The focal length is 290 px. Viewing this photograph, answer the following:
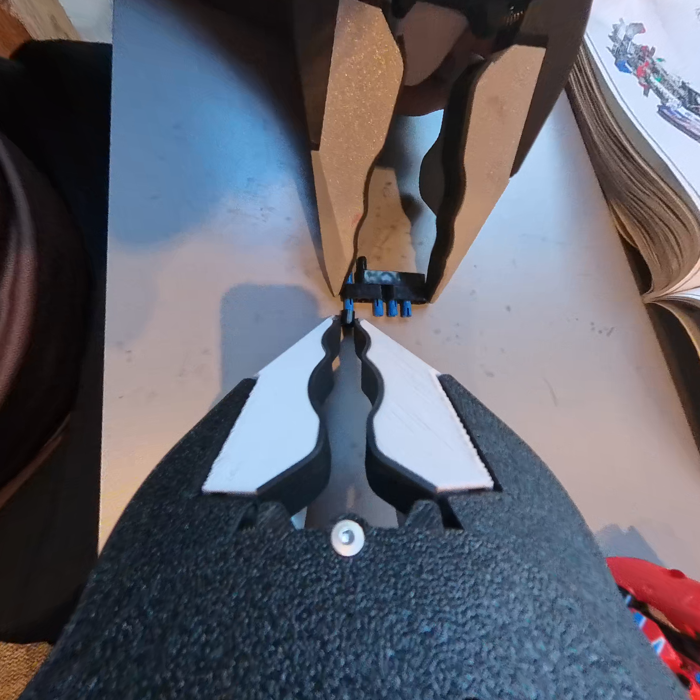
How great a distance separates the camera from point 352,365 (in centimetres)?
15.3

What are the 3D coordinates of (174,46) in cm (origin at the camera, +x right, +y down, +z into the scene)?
(-9.7, -16.8, 16.2)

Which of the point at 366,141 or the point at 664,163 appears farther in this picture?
the point at 664,163

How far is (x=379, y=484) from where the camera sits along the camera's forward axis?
0.244 feet

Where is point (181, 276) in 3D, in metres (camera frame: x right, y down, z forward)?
(-0.082, -0.036, 0.144)

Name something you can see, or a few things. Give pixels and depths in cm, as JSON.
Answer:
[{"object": "open instruction book", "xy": [644, 151], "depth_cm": 18.5}, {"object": "assembly", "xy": [382, 288], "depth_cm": 16.1}]

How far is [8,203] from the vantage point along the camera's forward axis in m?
0.163

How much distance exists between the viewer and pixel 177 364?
13.7cm

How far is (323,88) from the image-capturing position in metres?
0.099

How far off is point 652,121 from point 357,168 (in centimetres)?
22.1

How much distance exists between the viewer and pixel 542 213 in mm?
193

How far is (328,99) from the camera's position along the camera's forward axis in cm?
10.1

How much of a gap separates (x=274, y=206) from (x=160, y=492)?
14.5 cm

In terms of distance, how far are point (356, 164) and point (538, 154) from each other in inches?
6.55

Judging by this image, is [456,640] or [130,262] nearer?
[456,640]

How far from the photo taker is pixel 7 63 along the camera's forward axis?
24.0cm

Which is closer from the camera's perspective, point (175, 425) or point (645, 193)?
point (175, 425)

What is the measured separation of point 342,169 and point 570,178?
0.186 metres
